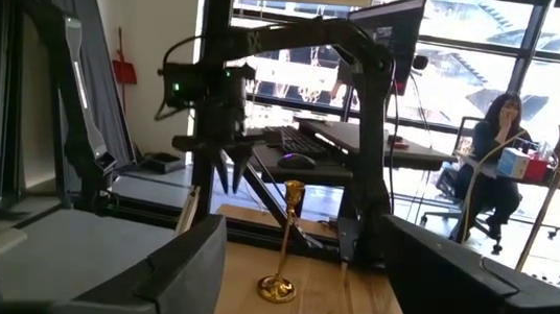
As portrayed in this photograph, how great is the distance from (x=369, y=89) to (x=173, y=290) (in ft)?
1.889

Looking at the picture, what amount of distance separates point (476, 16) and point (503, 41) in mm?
368

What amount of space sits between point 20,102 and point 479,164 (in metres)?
3.213

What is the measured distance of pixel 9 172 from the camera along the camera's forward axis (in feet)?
8.060

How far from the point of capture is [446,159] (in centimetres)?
124.7

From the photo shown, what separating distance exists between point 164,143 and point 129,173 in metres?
0.516

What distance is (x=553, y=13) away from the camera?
3.323 metres

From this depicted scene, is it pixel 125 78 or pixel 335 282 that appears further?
pixel 125 78

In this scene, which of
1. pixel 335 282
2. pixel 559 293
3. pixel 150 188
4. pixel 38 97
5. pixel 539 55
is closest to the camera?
pixel 559 293

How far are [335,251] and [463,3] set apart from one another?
360.8cm

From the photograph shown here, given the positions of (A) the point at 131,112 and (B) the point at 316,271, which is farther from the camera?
(A) the point at 131,112

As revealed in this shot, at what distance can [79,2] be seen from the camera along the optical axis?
2.632 m

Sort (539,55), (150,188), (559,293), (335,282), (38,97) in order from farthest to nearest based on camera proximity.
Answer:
(539,55)
(150,188)
(38,97)
(335,282)
(559,293)

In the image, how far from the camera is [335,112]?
11.591 feet

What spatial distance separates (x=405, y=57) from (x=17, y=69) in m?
2.539

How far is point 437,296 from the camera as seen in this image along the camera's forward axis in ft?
0.242

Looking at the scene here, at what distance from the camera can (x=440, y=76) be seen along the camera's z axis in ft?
11.532

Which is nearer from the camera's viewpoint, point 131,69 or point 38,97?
point 38,97

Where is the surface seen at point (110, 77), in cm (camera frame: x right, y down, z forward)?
(-160.4, -74.8, 318.5)

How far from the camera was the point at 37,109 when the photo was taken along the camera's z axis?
2.577 metres

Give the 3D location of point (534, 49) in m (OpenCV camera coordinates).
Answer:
(2.530, -1.068, 3.395)

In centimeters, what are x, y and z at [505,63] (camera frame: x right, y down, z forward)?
(227.8, -95.0, 344.9)

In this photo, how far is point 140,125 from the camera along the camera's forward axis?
3.651 metres
